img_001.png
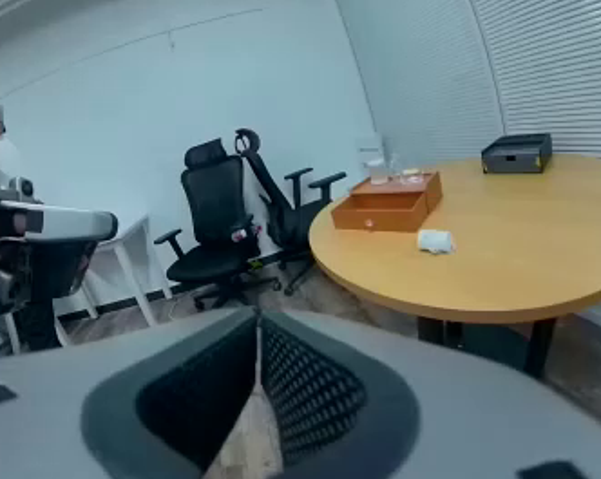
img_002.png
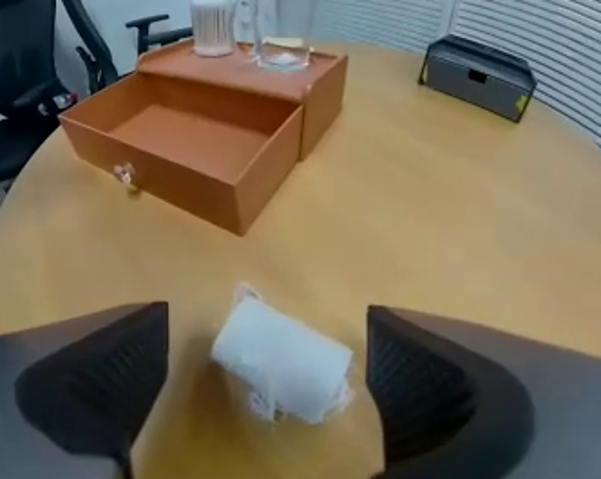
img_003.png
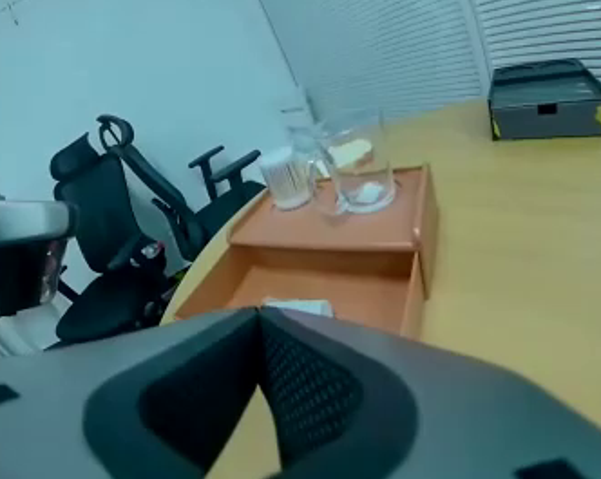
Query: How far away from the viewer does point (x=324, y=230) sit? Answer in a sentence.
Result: Point (x=324, y=230) sits about 0.31 m away.
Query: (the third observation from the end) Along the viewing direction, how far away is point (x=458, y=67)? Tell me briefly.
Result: Close to 1.09 m.
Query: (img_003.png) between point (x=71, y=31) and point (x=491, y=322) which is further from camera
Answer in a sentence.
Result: I think point (x=71, y=31).
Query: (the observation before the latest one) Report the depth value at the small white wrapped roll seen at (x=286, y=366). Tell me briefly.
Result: Around 0.13 m.
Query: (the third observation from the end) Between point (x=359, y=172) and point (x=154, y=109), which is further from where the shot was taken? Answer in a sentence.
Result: It would be point (x=359, y=172).
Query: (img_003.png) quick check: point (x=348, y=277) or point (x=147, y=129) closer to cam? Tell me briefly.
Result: Point (x=348, y=277).
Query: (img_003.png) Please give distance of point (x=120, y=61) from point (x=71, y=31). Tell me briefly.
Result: 0.36 m or so.
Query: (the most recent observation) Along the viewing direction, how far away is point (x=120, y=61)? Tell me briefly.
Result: About 1.11 m from the camera.
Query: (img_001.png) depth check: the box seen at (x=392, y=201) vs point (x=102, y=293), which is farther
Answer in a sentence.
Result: The farther one is point (x=102, y=293).
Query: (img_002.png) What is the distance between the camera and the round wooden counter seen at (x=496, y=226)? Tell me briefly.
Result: 0.24 m or so.
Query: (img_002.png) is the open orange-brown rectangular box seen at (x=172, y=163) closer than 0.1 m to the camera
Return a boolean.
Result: false
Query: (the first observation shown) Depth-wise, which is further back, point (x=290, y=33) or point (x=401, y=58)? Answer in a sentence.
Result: That's point (x=290, y=33).
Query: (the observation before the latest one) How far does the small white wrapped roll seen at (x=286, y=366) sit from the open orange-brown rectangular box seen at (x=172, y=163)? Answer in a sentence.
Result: It's about 0.15 m.
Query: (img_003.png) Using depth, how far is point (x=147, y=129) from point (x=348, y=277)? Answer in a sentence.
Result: They're about 1.52 m apart.
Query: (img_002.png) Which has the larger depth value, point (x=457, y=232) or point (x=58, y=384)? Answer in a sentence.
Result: My answer is point (x=457, y=232).
